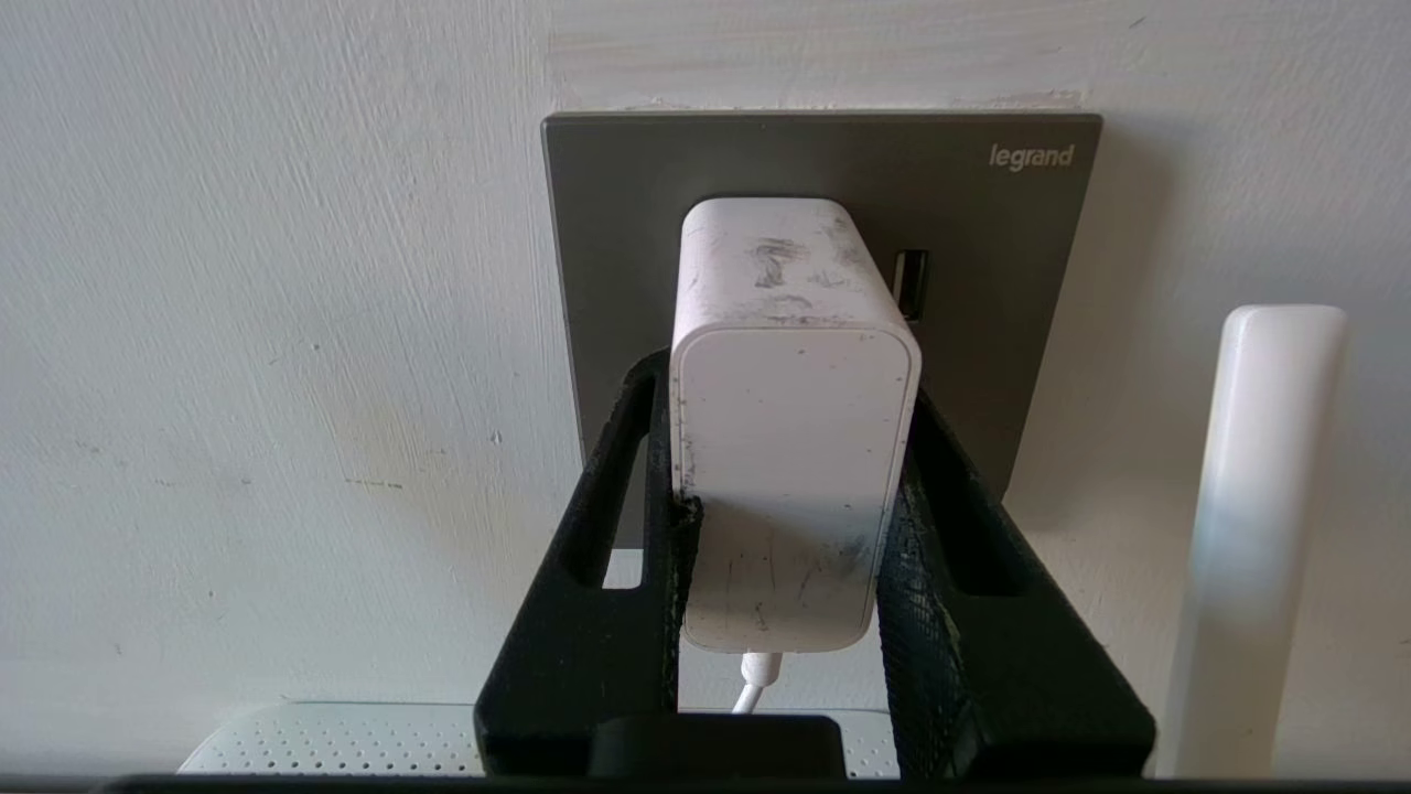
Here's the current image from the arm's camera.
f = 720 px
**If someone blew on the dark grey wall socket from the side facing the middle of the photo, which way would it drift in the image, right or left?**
right

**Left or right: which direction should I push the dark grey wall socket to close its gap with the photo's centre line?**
left

